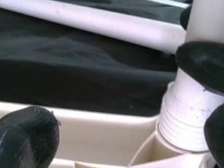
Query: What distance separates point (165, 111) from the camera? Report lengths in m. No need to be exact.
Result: 0.23 m
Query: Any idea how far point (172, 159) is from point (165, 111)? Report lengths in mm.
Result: 36 mm
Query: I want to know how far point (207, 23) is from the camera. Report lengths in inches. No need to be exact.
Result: 7 in
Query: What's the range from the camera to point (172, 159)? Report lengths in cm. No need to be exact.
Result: 22 cm
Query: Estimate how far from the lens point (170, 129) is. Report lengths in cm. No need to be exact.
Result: 22 cm
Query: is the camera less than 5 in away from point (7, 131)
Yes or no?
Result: Yes
